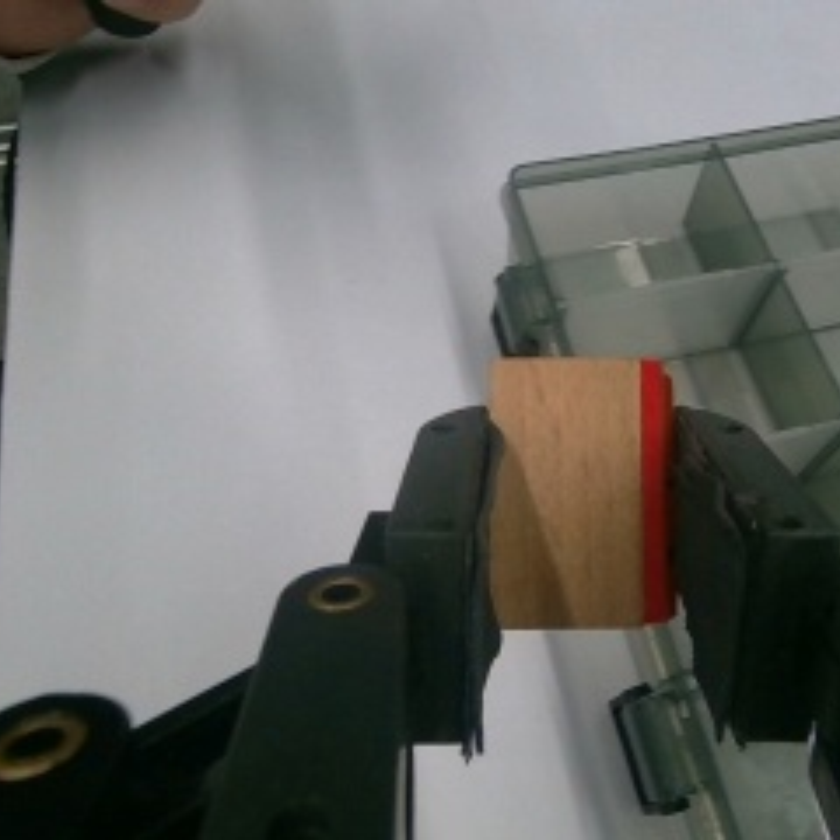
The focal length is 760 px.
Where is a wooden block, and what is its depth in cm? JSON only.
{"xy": [582, 411], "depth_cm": 8.5}
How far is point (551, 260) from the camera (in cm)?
25.4
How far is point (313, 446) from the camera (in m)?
0.221
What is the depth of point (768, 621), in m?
0.071
